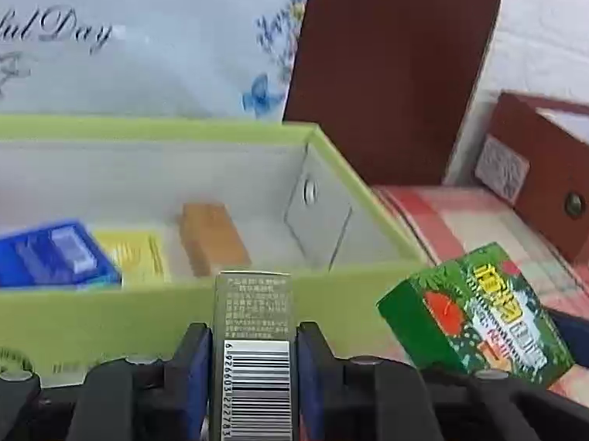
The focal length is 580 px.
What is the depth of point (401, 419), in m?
0.080
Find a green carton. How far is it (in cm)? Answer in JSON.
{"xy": [470, 312], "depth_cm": 18.3}
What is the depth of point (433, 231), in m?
0.500
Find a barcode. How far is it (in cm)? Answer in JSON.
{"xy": [255, 417], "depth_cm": 12.0}
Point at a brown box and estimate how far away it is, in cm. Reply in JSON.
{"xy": [586, 176], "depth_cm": 47.9}
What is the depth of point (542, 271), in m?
0.482
